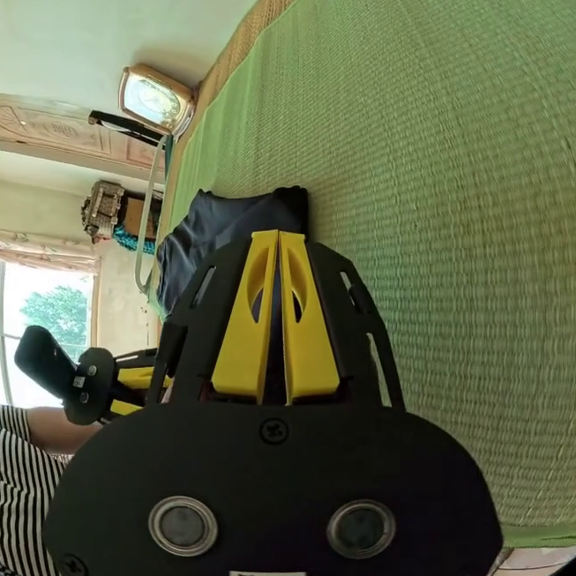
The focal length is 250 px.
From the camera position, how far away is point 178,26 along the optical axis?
486mm

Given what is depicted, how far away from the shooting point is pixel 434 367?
14.4 cm

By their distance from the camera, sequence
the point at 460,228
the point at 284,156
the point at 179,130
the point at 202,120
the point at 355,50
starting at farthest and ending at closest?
1. the point at 179,130
2. the point at 202,120
3. the point at 284,156
4. the point at 355,50
5. the point at 460,228

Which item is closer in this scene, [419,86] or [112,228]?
[419,86]

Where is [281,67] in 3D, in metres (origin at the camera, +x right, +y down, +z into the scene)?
(-0.006, -0.368, 0.309)

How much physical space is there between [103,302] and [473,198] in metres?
3.60

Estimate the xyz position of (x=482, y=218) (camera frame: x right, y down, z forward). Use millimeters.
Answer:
(120, -37, 121)

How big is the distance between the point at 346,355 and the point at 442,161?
153 mm

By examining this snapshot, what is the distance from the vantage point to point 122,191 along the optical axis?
6.609ft

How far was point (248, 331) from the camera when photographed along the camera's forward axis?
7.5cm

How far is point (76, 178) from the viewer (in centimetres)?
180.3

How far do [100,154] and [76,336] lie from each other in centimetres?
249.1

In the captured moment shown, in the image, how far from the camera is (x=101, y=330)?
2723 millimetres

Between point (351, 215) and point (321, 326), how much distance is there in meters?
0.16

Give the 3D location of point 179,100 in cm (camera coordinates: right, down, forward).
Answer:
(-48.7, -81.8, 82.1)

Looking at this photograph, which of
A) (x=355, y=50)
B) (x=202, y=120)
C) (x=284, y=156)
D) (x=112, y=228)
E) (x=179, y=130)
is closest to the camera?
(x=355, y=50)

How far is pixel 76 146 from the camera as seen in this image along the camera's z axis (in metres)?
1.37

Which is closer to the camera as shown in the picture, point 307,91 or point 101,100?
point 307,91

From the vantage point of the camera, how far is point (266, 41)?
35.1 cm

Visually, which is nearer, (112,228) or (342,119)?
(342,119)

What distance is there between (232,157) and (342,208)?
0.34 m

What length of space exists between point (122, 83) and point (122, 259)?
2.57 meters

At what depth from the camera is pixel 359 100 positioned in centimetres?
19.4
